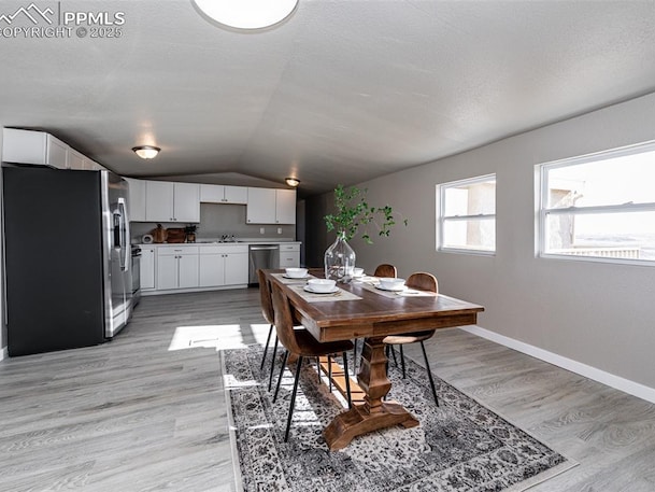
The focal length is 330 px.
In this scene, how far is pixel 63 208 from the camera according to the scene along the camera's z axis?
3088 mm

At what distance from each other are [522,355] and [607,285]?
0.97m

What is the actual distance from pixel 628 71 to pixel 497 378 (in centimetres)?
222

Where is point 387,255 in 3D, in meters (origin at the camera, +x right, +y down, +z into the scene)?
(0.99, 0.16, 5.32)

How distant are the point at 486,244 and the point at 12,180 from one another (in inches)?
183

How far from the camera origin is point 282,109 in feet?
10.6

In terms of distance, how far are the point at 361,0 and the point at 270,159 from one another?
387 centimetres

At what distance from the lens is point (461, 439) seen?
5.87 feet

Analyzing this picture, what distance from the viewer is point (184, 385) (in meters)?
2.45

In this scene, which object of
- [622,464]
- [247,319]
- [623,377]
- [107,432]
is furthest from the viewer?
[247,319]

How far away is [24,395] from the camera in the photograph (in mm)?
2309

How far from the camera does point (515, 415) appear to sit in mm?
2010

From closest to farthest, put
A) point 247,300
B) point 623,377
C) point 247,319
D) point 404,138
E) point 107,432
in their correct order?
point 107,432
point 623,377
point 404,138
point 247,319
point 247,300

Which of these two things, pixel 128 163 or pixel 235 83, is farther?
pixel 128 163

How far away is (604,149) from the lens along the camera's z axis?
243 centimetres

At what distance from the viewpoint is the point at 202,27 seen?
1802 mm

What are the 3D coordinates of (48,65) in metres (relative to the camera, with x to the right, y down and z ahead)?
(-1.69, -1.10, 2.02)

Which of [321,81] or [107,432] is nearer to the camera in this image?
[107,432]

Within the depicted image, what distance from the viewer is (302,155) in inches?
188

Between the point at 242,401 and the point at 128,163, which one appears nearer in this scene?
the point at 242,401

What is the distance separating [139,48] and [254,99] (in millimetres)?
1150

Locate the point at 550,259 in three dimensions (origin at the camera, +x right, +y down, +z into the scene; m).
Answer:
(1.98, 0.12, 2.86)

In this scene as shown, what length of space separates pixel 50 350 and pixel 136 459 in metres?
2.19
